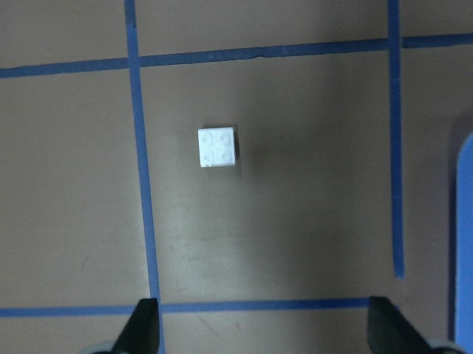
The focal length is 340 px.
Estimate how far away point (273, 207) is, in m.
0.33
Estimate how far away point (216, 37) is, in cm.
31.2
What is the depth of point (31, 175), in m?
0.34
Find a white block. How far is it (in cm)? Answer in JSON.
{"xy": [216, 140], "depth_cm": 31.9}
